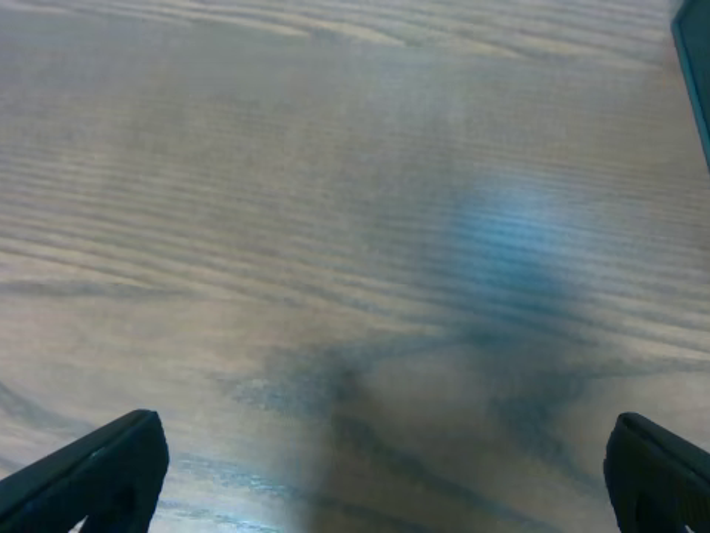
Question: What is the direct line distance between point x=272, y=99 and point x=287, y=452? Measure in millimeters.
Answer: about 192mm

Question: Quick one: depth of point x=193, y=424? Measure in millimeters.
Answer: about 201mm

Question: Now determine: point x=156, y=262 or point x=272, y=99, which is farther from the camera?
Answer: point x=272, y=99

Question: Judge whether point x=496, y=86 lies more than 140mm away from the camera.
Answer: yes

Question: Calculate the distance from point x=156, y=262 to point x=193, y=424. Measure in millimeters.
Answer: about 81mm

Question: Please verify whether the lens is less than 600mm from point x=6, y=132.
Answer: yes

